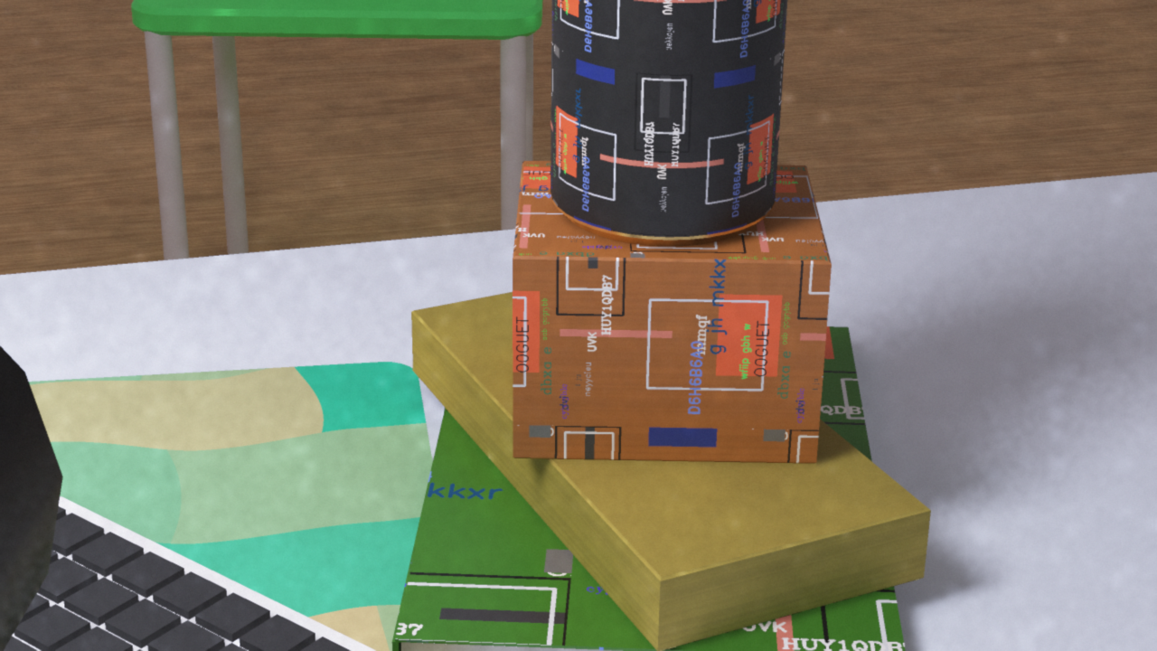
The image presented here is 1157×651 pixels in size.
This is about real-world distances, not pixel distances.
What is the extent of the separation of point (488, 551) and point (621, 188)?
0.422 feet

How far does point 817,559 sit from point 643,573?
5.6 cm

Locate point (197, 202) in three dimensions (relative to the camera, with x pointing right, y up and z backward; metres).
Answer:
(-0.542, 0.175, -2.787)

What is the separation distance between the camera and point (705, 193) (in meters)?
0.610

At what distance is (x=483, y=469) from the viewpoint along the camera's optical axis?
69.1 centimetres

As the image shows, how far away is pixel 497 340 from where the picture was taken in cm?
72.2

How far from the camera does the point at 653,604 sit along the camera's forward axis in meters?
0.589

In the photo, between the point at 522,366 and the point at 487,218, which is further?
the point at 487,218

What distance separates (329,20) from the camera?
206.9 cm

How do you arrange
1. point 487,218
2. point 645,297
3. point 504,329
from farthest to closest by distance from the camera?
point 487,218, point 504,329, point 645,297

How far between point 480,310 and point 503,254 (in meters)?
0.141

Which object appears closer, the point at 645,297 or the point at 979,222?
the point at 645,297

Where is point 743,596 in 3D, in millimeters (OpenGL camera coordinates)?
(50, -83, -599)

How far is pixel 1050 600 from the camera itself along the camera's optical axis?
0.640 metres

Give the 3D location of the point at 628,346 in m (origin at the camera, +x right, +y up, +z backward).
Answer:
(0.016, -0.007, -0.625)

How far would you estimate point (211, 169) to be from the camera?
290.0cm

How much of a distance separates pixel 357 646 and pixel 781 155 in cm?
244.9

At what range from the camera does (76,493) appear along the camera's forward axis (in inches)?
27.23

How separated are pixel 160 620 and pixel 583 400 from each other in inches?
5.88

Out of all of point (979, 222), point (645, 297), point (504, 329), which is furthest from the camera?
point (979, 222)

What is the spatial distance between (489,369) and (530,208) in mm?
78

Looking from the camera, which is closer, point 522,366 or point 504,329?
point 522,366

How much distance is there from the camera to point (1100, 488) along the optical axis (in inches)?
27.74
